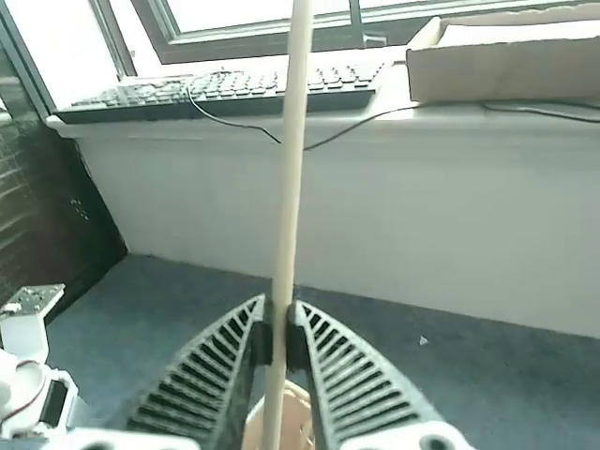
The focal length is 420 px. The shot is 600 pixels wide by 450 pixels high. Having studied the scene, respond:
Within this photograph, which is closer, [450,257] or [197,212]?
[450,257]

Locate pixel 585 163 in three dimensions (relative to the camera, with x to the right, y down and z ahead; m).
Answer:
(0.252, -0.057, 0.387)

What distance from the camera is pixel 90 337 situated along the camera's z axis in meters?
0.680

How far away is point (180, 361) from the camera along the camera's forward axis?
0.097 metres

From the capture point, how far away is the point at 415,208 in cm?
49.7

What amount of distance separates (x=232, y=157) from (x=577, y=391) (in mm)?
484

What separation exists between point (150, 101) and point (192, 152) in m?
0.093

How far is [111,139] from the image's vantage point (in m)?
0.684

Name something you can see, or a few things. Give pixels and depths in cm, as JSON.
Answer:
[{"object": "keyboard", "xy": [234, 89], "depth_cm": 56.1}, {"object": "cardboard box", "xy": [506, 56], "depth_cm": 36.9}]

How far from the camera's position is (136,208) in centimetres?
75.7

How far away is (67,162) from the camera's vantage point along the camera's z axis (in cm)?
74.1

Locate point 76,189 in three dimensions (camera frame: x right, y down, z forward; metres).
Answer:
(-0.415, -0.064, 0.757)

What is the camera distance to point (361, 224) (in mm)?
546

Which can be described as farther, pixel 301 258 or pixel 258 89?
pixel 301 258

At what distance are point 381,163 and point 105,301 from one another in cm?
56.0

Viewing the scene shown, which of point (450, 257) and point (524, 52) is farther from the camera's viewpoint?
point (450, 257)

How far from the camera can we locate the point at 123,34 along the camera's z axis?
31.51 inches

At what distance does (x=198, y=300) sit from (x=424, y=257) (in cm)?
37.4
